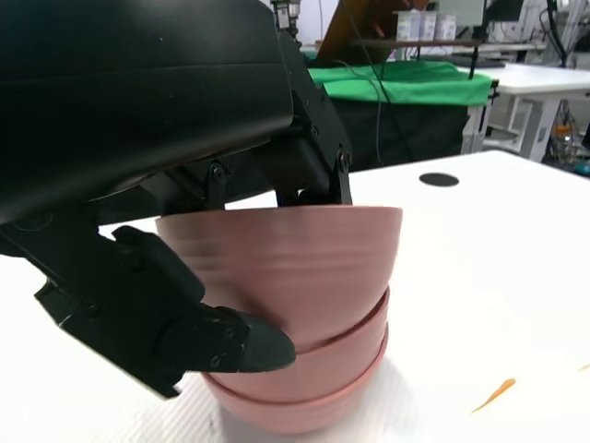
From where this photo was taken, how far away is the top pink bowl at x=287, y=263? 126 mm.
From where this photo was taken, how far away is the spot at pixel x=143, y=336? 86 mm.
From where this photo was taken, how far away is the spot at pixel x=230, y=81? 75 mm.
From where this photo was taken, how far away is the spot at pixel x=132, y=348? 85 mm.
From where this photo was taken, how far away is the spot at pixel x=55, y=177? 57 mm.
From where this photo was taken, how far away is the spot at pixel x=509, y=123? 3064 mm.
